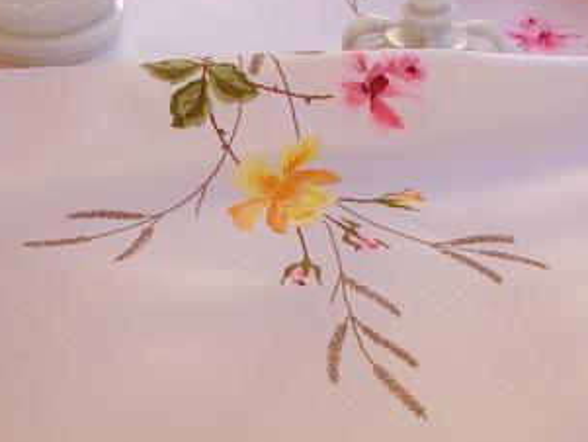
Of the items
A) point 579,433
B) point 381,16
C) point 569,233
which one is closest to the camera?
point 579,433

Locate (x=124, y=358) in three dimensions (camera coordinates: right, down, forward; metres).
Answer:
(-0.09, 0.08, 0.63)

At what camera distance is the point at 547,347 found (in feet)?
2.11

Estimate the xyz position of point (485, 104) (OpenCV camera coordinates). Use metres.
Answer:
(0.12, -0.08, 0.77)

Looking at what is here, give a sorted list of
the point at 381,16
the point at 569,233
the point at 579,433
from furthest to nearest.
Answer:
the point at 381,16, the point at 569,233, the point at 579,433

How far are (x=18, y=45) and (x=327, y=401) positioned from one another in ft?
1.30

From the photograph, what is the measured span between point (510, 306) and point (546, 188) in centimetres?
11

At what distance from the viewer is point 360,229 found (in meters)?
0.72

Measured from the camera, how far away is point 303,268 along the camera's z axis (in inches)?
27.0

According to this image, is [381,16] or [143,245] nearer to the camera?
[143,245]

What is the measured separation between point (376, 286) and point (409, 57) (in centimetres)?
19

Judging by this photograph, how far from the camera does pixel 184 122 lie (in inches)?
30.0

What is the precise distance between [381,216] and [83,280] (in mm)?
190

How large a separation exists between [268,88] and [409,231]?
0.48ft

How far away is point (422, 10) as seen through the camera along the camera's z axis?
862 mm

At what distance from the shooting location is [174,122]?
76 cm

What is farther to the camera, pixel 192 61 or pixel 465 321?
pixel 192 61

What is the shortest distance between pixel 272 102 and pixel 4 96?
181mm

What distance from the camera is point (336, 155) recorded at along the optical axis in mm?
756

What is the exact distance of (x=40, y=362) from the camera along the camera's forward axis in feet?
2.04

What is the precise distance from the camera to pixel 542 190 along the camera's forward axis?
2.44 ft

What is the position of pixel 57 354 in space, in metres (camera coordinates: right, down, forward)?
(-0.13, 0.07, 0.63)

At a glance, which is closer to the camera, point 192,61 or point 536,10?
point 192,61
